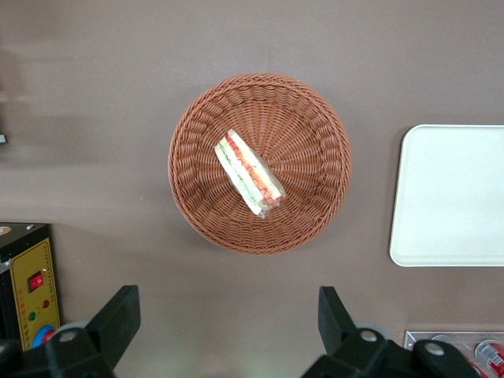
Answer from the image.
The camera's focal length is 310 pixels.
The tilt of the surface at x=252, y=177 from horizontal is 39 degrees.
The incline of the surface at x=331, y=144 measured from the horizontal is 65 degrees.
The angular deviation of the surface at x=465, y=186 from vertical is 90 degrees.
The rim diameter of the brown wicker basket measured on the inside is 27.3 cm.
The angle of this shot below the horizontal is 78 degrees.
